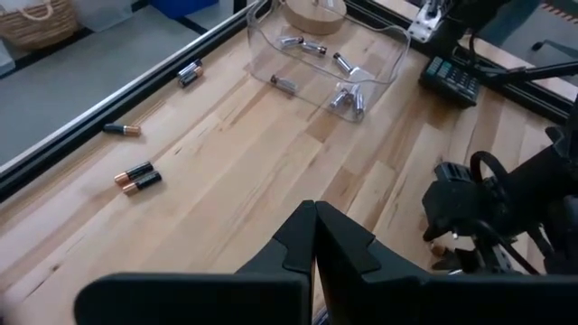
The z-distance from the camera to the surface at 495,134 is 0.57 m.
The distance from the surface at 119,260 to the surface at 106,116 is 0.21 m.
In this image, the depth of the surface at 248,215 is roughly 0.40 m.
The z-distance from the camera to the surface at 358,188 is 0.45 m.
